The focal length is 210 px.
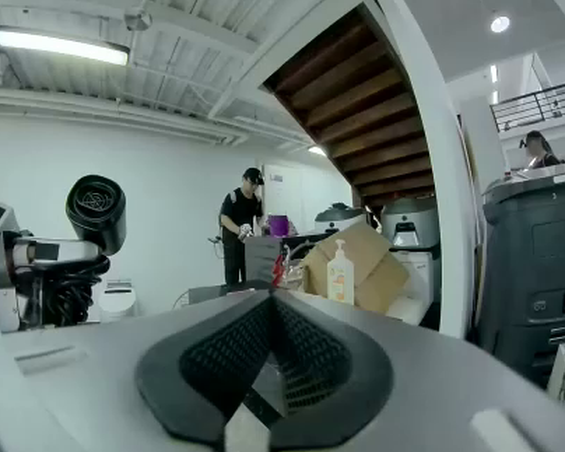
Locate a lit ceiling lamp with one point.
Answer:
[60,48]

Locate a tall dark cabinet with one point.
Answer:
(558, 259)

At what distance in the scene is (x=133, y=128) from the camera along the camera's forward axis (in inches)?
90.53

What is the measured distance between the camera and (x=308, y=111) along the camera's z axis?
2236 millimetres

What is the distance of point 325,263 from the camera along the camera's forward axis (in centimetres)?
99.5

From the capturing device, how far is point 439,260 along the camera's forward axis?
4.790 ft

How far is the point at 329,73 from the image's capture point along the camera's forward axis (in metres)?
1.70

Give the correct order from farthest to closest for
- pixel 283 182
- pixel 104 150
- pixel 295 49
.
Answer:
pixel 283 182, pixel 104 150, pixel 295 49

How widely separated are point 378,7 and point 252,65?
1.25 meters

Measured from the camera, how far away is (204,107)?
2.52 m

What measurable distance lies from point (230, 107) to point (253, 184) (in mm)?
1216

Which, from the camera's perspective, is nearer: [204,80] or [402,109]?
[402,109]

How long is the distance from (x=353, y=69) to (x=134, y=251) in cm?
314.5

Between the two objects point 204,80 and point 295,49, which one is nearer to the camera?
point 295,49

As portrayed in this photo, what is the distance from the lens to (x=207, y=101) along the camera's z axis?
2.27 metres

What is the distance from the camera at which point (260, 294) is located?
4.23 inches

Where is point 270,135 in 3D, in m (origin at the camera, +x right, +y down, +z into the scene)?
(-0.178, -1.387, 3.020)

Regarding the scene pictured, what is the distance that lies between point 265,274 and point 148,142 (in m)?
2.41

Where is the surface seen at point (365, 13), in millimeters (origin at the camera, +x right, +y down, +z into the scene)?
(657, -1561, 1050)
